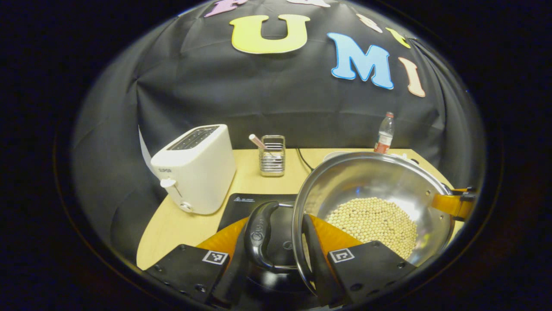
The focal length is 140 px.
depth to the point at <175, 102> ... 17.1 inches
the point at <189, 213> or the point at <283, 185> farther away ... the point at <283, 185>
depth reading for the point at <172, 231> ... 8.4 inches
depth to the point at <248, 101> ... 19.1 inches
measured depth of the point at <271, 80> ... 17.6 inches
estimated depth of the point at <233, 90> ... 18.0 inches
